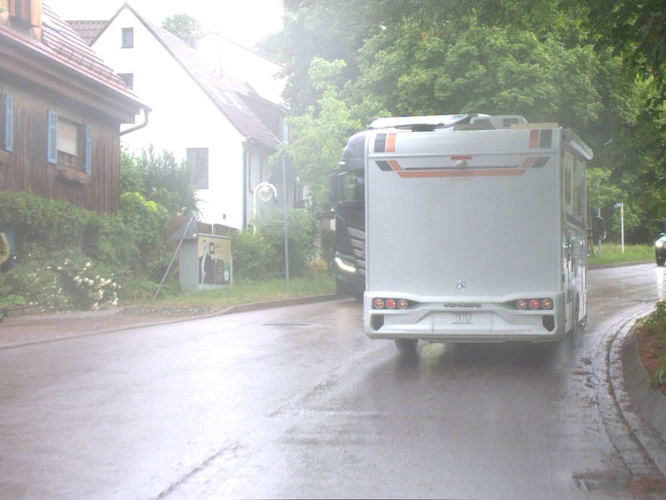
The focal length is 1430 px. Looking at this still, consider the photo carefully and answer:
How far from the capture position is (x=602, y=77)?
4192 cm

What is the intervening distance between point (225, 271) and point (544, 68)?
1181cm

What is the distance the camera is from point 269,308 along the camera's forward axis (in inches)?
1063

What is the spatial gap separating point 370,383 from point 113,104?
20.8m

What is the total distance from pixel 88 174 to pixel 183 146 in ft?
52.1

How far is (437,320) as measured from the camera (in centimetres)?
1547

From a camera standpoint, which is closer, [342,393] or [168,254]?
[342,393]

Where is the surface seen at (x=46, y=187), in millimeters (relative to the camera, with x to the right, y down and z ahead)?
(-6094, -1321, 30404)

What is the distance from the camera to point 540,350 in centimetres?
1526

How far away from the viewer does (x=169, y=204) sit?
38.4 m

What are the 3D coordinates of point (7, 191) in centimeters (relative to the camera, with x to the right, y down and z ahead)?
(-627, -111, 2755)

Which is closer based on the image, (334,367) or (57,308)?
(334,367)

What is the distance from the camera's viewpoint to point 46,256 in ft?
92.0

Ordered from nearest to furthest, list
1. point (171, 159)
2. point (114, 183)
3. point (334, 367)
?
1. point (334, 367)
2. point (114, 183)
3. point (171, 159)

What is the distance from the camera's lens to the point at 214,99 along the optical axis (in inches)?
1889

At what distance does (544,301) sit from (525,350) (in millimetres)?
566

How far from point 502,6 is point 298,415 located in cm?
741

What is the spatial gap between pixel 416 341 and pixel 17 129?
618 inches

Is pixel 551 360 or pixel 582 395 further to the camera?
pixel 551 360

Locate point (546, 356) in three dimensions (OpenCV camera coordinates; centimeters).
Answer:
(256, 126, 1703)

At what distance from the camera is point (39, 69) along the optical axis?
29266 mm

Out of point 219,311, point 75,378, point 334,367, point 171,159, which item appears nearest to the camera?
point 75,378

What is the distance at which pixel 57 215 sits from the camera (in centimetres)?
2975
